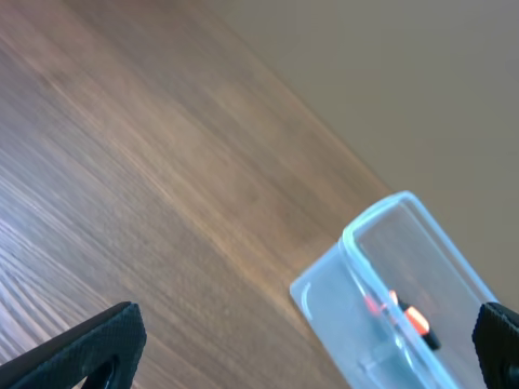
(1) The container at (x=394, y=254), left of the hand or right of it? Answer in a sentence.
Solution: In the photo, the container at (x=394, y=254) is found to the right of the gripper.
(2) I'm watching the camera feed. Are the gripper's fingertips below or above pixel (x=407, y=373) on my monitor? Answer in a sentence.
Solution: In the frame, the gripper's fingertips are above pixel (x=407, y=373).
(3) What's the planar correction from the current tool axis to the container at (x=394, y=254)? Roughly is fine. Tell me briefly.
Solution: Move 11 cm to the right and 20 cm down.
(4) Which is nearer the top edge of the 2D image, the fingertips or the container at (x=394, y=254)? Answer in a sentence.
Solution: The container at (x=394, y=254) is closer to the top edge than the fingertips.
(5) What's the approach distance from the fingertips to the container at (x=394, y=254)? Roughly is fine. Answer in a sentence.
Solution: In the pointing direction, the distance still to close between the jaws and the container at (x=394, y=254) is 31 cm.
